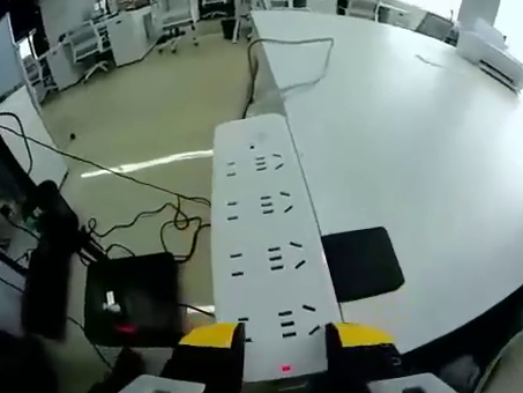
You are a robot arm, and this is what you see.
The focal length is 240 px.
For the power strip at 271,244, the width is 73 millimeters.
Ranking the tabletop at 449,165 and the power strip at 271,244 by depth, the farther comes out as the tabletop.
